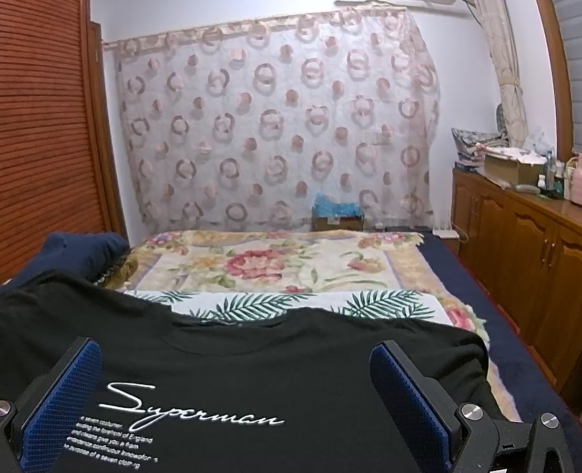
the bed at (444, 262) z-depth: 1.230 m.
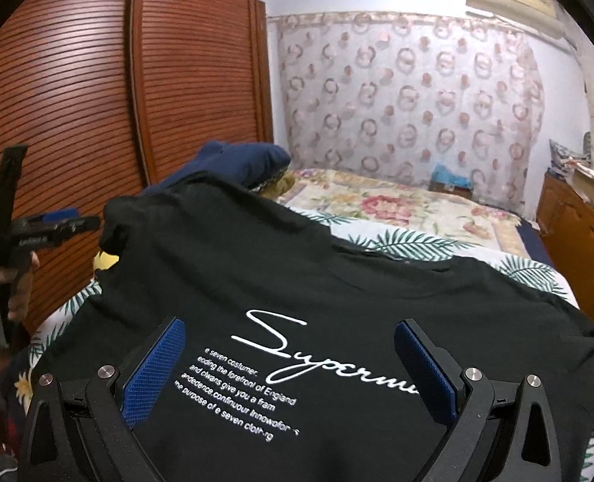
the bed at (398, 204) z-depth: 1.133 m.
